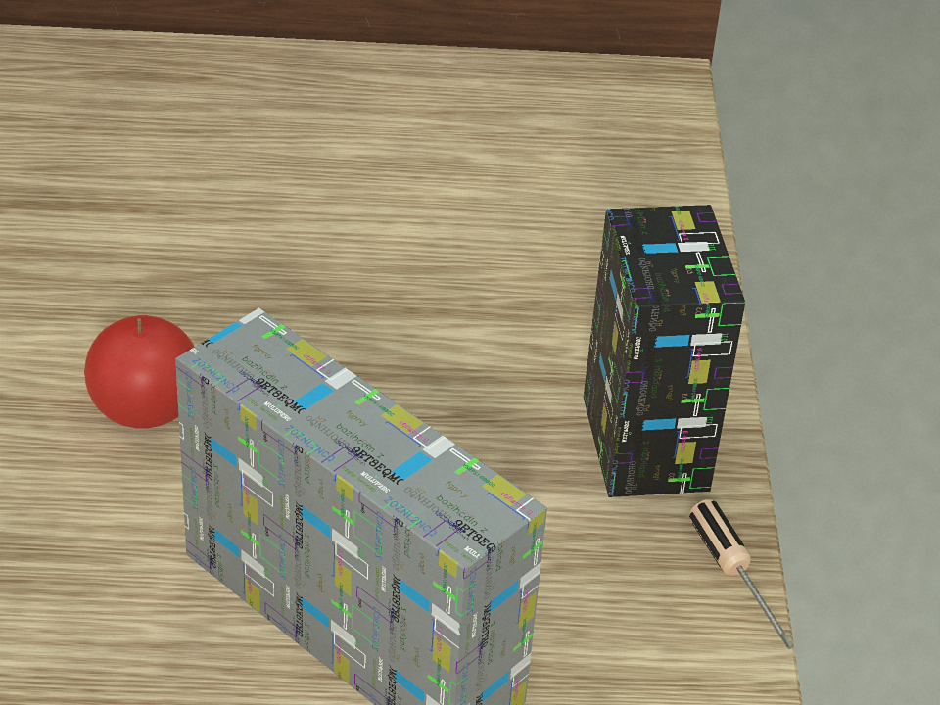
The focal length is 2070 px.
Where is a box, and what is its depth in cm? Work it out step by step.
Location: (661, 349)
Edges: (646, 494), (681, 206)
Size in pixels = sqrt((681 - 646)^2 + (494 - 206)^2) = 290 px
Real size: about 18.3 cm
Depth = focal length * real size / size in pixels = 2070 * 18.3 / 290 = 130.6 cm
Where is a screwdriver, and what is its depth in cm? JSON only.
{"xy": [728, 550], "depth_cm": 124.6}
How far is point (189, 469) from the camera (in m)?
1.188
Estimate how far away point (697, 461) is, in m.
1.287
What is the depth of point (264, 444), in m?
1.113
